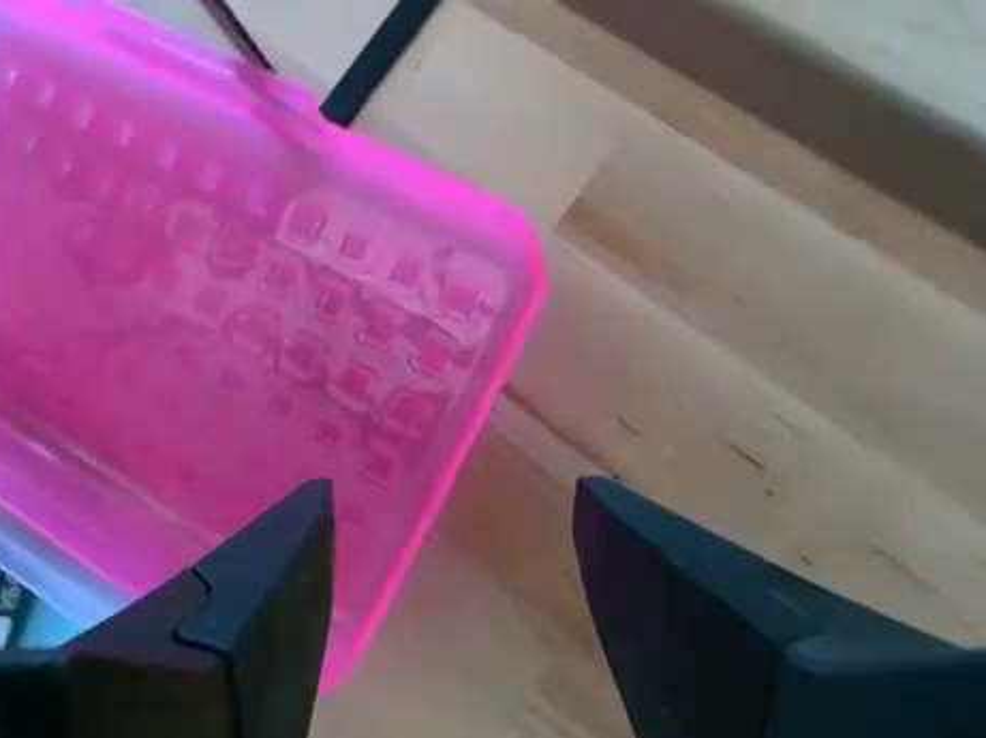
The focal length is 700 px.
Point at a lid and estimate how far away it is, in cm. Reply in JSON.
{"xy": [165, 311], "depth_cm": 22.1}
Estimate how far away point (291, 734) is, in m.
0.08
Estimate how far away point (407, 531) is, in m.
0.20
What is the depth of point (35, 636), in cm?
19.4
